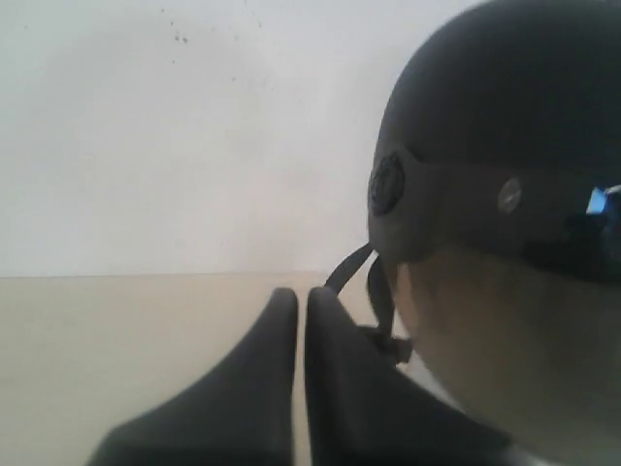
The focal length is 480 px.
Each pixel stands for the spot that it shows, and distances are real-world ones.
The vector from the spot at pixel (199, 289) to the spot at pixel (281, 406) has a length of 621 mm.
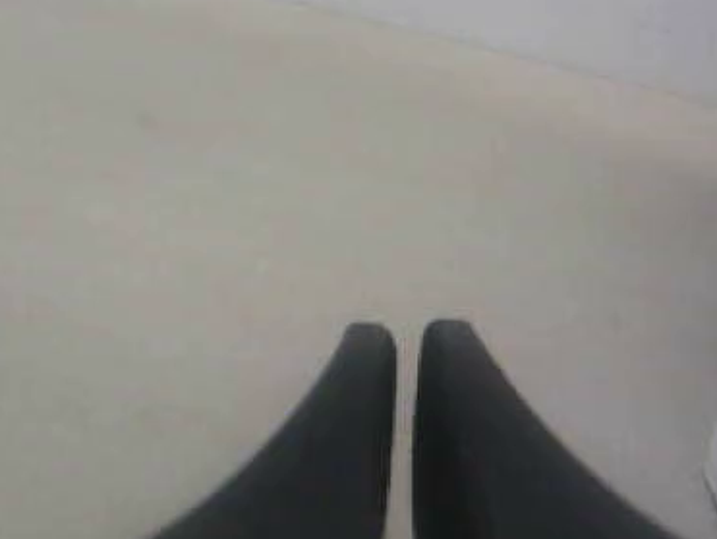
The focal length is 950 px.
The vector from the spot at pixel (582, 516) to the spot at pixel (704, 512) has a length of 331 mm.
